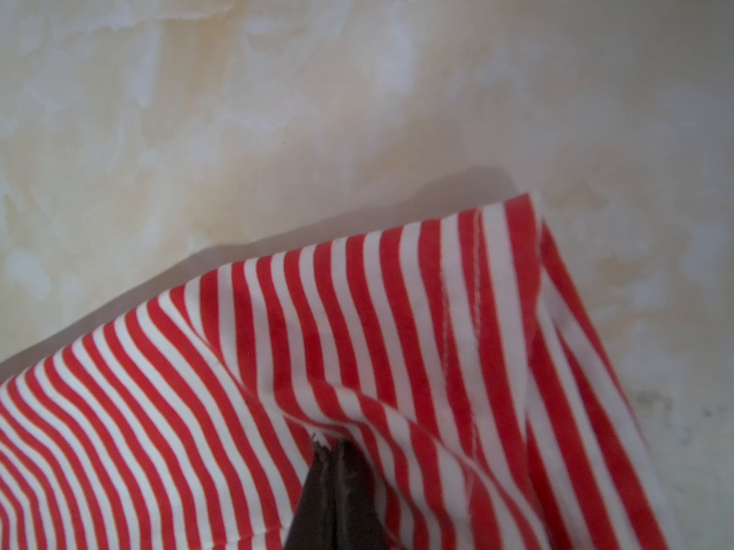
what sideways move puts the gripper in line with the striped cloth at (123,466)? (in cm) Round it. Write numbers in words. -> seven centimetres left
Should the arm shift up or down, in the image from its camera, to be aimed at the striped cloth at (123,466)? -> down
